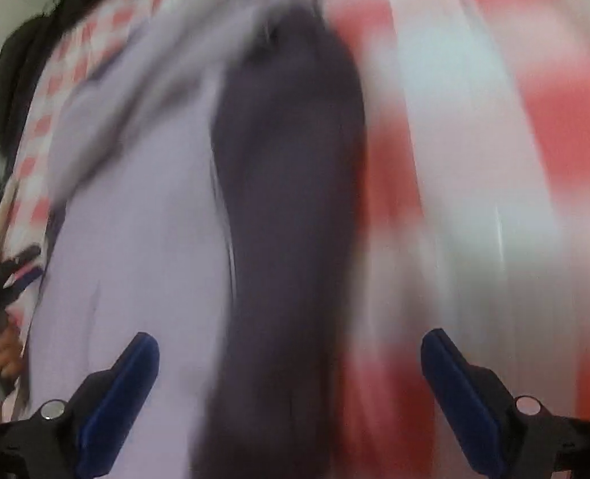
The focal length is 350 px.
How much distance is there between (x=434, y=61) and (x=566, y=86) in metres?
0.072

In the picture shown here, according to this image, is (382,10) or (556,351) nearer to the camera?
(556,351)

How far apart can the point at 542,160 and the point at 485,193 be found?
0.029 m

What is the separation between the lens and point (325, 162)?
164 millimetres

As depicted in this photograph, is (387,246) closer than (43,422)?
No

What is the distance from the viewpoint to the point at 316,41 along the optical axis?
7.82 inches

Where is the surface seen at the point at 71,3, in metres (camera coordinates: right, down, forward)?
(-0.594, -0.634, 0.632)

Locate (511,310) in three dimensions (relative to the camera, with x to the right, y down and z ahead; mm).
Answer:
(77, 25, 106)

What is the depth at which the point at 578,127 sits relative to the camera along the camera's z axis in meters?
0.101

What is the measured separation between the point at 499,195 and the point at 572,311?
0.176 ft

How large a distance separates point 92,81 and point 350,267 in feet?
1.359

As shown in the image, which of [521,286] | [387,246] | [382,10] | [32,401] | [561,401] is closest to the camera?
[561,401]

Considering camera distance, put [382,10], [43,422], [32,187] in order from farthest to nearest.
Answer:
[32,187] > [382,10] > [43,422]

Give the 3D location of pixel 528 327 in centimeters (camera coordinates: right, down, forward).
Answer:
(8.1, 3.1, 10.0)

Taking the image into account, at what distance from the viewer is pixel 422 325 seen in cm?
12.6

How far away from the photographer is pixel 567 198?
0.101m

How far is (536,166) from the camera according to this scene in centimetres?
11.2

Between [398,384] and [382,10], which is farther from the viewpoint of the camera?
[382,10]

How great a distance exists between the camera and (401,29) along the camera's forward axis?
6.93 inches

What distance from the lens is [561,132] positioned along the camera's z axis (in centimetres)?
10.6

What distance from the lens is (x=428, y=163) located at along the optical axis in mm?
143

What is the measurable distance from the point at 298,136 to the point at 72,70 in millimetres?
801

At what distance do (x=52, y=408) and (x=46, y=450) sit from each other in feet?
0.054
